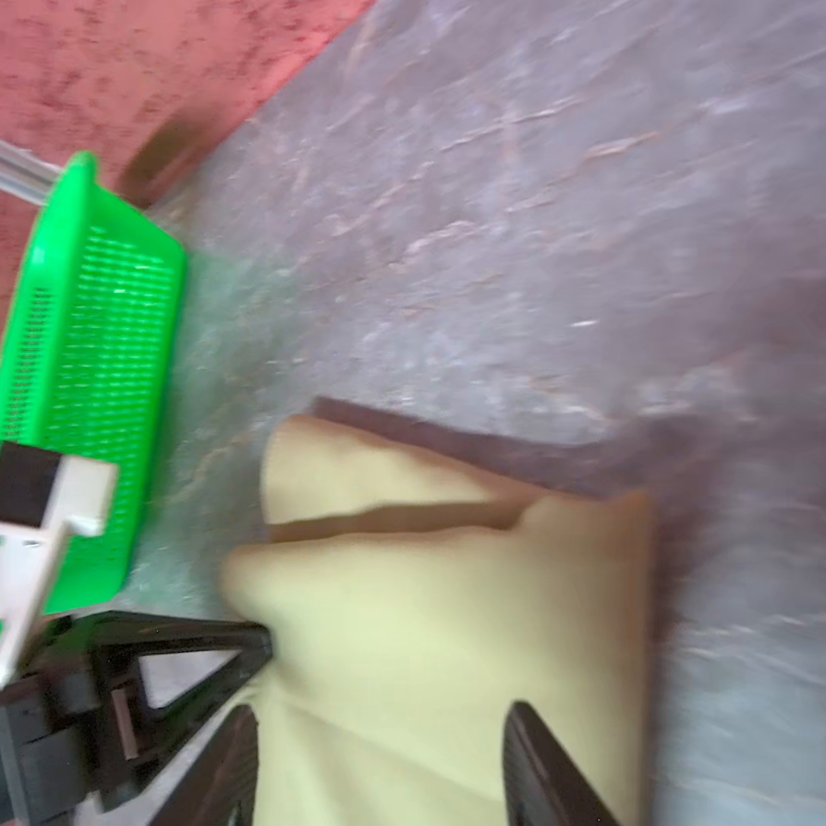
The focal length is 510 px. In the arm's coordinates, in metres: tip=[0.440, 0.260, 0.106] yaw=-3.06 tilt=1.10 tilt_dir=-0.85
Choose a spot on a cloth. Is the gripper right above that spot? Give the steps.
Cloth: pixel (445, 590)
Spot straight below the gripper: (576, 699)
Gap right in the picture ≈ -0.038 m
Gap up in the picture ≈ 0.029 m
Picture right, in the arm's axes = (cos(yaw), sin(yaw)) = (cos(-3.06), sin(-3.06)) = (-0.997, -0.082)
Picture up, in the arm's axes = (-sin(yaw), cos(yaw)) = (0.082, -0.997)
Move = gap right × picture right + gap up × picture up = -0.038 × (-0.997, -0.082) + 0.029 × (0.082, -0.997) = (0.040, -0.026) m
Target = tip + move = (0.440, 0.260) + (0.040, -0.026) = (0.480, 0.234) m
Length of the move = √(0.040² + (-0.026)²) = 0.048 m
Lined up (within 0.02 m)? 0.048 ≥ 0.02, so no
